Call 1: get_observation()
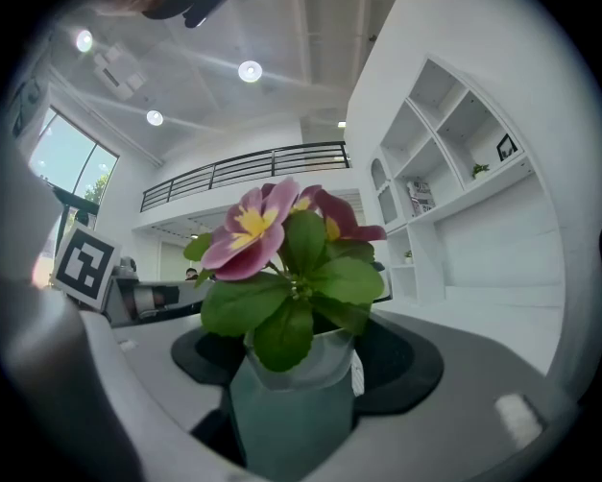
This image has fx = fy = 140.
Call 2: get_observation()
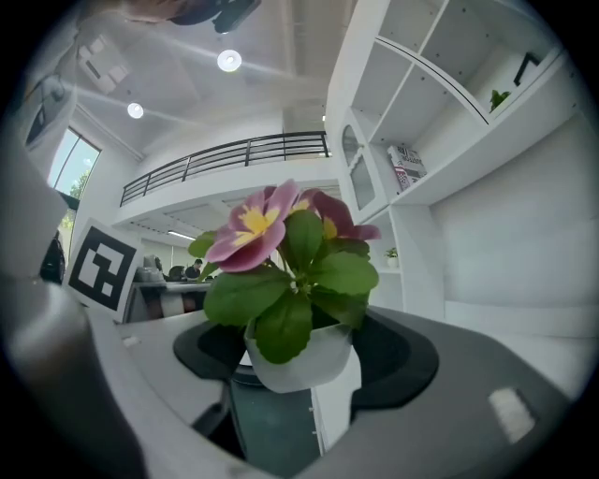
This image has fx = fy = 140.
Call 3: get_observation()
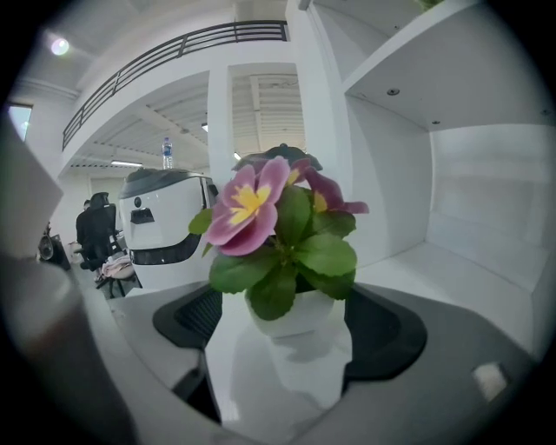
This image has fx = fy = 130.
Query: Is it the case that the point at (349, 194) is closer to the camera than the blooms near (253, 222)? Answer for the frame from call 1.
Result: No
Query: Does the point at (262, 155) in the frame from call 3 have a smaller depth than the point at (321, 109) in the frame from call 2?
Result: Yes
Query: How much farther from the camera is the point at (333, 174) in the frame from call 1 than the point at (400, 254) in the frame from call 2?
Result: 6.6ft
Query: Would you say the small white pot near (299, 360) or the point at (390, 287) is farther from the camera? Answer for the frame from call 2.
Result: The point at (390, 287)
